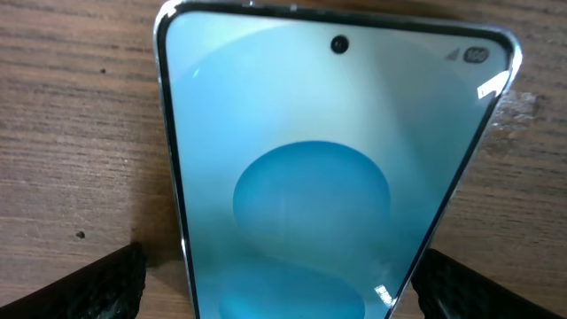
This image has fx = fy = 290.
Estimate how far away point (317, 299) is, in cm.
9.4
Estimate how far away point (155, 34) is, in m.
0.055
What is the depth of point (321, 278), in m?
0.088
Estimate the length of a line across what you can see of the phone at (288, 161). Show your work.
Real size ~ 6.9 cm
Edges: (171, 159), (465, 166)
Apparent size = sqrt((465 - 171)**2 + (166 - 159)**2) = 294 px
